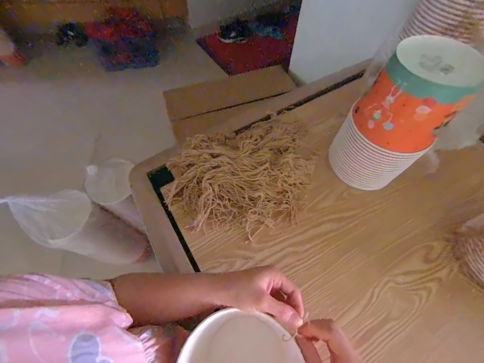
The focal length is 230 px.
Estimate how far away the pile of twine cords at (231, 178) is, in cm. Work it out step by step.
Edges: (166, 163), (315, 163)
Actual size: about 34.6 cm
Apparent size = 315 - 166 = 149 px
Depth = focal length * actual size / apparent size = 230 * 34.6 / 149 = 53.4 cm
